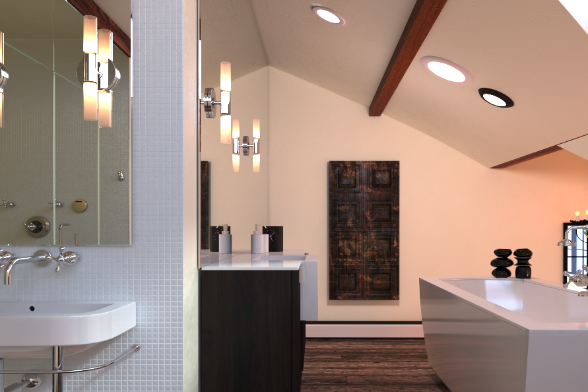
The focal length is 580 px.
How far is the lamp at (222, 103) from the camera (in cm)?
239.3
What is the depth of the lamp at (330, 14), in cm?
357.1
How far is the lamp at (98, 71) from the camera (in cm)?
189.8
